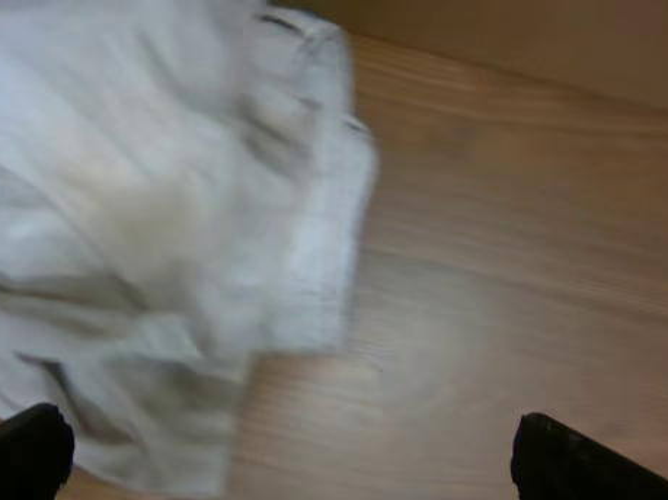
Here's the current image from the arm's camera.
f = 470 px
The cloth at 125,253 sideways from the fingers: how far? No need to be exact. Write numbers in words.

ninety-three millimetres left

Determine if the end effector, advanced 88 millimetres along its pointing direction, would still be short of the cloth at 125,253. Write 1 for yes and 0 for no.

1

